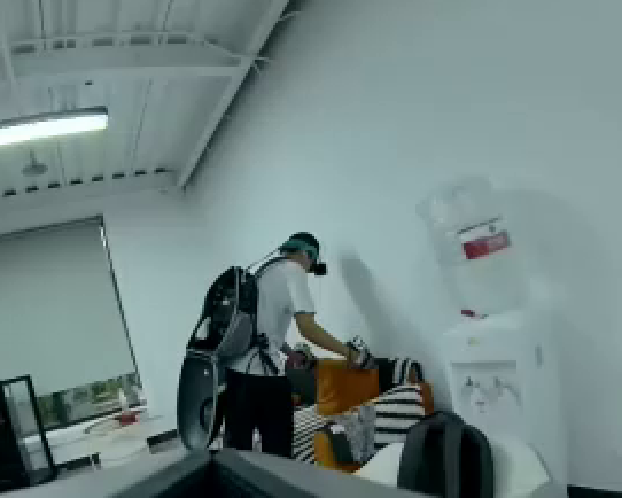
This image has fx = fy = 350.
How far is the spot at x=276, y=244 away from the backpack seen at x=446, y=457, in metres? 1.96 metres
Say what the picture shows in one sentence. The picture shows a person with a large backpack and head-mounted gear handling orange and striped fabric items in a white room with a water dispenser.
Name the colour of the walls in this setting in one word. White
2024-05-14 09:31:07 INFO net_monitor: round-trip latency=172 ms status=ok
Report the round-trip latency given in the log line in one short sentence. The round-trip latency is 172 ms.
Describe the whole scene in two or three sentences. A person in a white top and dark trousers, wearing a large dark backpack and head-mounted gear, reaches toward a pile of orange and black-and-white striped fabric items. A white water dispenser with a clear bottle on top stands against the wall to the right, with a dark bag in front of it. On the left are a window with a shade pulled most of the way down and a lit ceiling light overhead.
